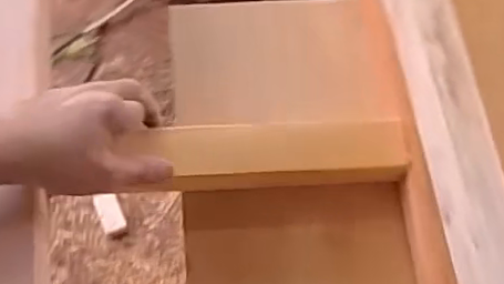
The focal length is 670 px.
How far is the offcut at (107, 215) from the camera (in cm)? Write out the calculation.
Opposite edges: (102, 194), (117, 236)
True size ≈ 10.1 cm
Size in the image = √((117 − 102)² + (236 − 194)²) = 45 px
Distance = focal length × true size / size in the image = 670 × 10.1 / 45 = 150.4 cm
